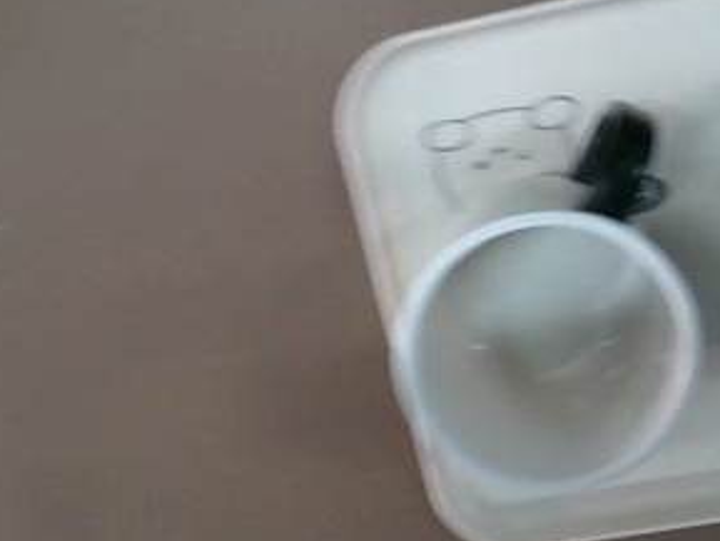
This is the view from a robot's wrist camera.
How far from the camera would you say the cup at pixel <544, 345> is, in cm? Number only. Answer: 39.1
How far from point <414, 41> is the cup at pixel <544, 345>, in cm? Number only. Answer: 13.2
What depth does the camera see point <711, 335> at, in cm? Number only. Answer: 37.9
How much distance separates the camera from point <554, 297>, in cm? Number only. Answer: 38.5
Tell me the distance from the viewpoint to point <502, 534>. Measure in cm. Number only. Answer: 41.2
Under 21 cm from the camera, point <85, 213>? Answer: no
